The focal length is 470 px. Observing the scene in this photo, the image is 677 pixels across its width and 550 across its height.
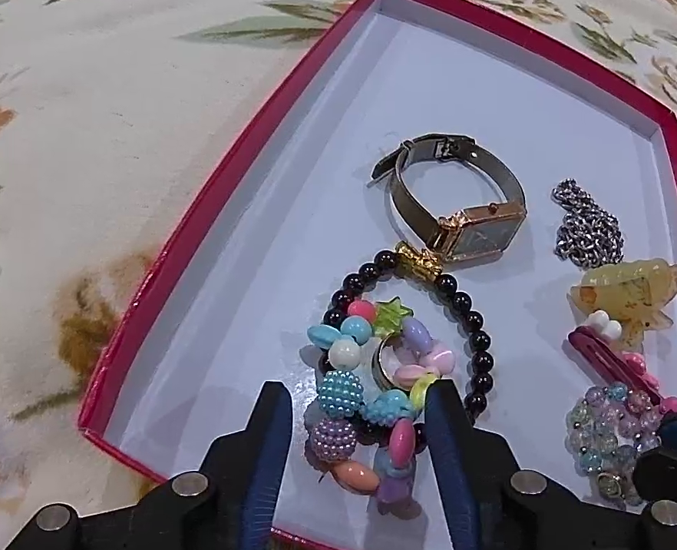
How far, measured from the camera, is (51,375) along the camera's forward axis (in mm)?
150

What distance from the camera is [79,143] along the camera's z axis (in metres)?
0.198

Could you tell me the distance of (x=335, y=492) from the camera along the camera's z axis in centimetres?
13.0

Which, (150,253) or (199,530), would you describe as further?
(150,253)

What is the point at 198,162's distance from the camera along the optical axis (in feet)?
0.628

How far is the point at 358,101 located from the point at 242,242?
3.90 inches

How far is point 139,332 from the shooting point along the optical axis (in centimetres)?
12.4

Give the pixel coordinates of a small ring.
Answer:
[387, 363]

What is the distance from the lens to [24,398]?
14.6 centimetres

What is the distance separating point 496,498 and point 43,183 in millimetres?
217

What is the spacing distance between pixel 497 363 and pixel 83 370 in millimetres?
149

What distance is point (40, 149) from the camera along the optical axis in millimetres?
196

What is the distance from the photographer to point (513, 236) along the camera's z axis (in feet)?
0.590

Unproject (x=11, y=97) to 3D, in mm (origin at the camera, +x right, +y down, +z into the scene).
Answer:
(-190, -102, 212)

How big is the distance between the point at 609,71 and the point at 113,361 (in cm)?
30.9

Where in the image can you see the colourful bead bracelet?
(378, 402)

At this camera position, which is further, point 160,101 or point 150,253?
point 160,101

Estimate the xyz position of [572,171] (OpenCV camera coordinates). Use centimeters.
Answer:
(12.3, -5.5, 22.5)

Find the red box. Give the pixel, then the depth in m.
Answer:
(228, 179), 0.153 m

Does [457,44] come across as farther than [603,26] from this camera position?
No

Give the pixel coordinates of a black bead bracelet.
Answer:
(473, 332)
